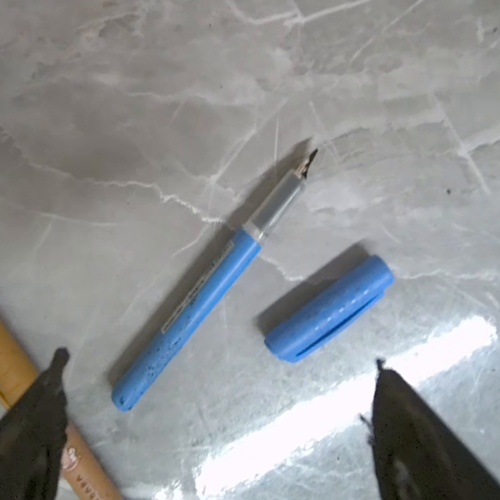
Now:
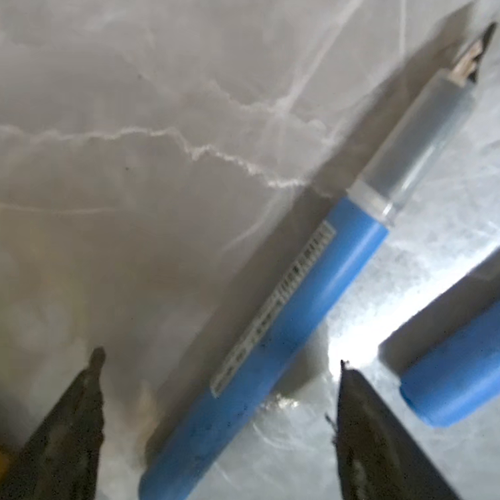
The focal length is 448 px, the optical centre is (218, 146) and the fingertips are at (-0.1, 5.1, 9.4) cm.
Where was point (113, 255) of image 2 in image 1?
[114, 250]
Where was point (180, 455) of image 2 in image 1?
[141, 368]
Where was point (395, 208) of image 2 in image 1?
[264, 236]
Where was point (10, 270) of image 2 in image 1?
[55, 254]
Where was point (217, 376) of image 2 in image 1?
[166, 322]
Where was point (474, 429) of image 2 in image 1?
[306, 373]
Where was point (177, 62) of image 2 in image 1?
[161, 150]
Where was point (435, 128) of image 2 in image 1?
[287, 197]
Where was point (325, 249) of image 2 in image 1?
[228, 255]
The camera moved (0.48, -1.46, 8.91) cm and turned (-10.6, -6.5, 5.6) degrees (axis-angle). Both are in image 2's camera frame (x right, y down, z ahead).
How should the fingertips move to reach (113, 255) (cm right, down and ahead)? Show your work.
In image 1: (114, 250)
Lens distortion: small
Corrected for the turn = (114, 250) rotated by (10.6, 6.5, -5.6) degrees = (175, 171)
Disparity in y = 171 - 255 = -84 px
Pixels from centre = 171 - 146 = 25 px
Depth = (focal length × move down - pixels from centre × move ahead) / disparity = (448 × (-1.46) - 25 × 8.91) / (-84) = (-654.08 - 222.75) / (-84) = -876.83 / (-84) = 10.4 cm
Right of the camera = (x - centre x) × depth / focal length = (113 - 218) × 10.4 / 448 = -2.4 cm
Down from the camera = (y - centre y) × depth / focal length = (255 - 146) × 10.4 / 448 = 2.5 cm
From the fingertips = (right, down, depth) - fingertips = (-2.4, 2.5, 10.4) - (-0.1, 5.1, 9.4) = (-2.3, -2.6, 1.0) cm
Would closing now pinch that exact spot? no
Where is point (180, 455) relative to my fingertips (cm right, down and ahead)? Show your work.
In image 1: (141, 368)
Lens distortion: small
Corrected for the turn = (141, 368) rotated by (10.6, 6.5, -5.6) degrees = (212, 274)
Disparity in y = 274 - 455 = -181 px
Pixels from centre = 274 - 146 = 128 px
Depth = (focal length × move down - pixels from centre × move ahead) / disparity = (448 × (-1.46) - 128 × 8.91) / (-181) = (-654.08 - 1140.48) / (-181) = -1794.56 / (-181) = 9.9 cm
Right of the camera ≈ -0.9 cm
Down from the camera ≈ 6.4 cm
From the fingertips = (right, down, depth) - fingertips = (-0.9, 6.4, 9.9) - (-0.1, 5.1, 9.4) = (-0.8, 1.3, 0.5) cm
Would closing now pinch that exact spot? maybe
